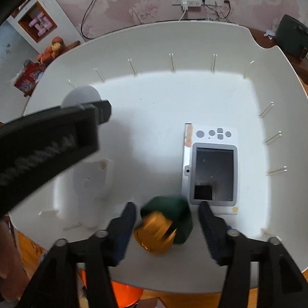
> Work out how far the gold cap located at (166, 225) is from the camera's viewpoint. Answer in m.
0.09
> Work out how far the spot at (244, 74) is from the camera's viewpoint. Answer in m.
0.16
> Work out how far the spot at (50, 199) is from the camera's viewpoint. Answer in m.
0.17
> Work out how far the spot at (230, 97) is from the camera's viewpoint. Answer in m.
0.16
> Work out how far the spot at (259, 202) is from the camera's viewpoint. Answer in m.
0.12
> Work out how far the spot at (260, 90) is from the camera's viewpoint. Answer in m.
0.14
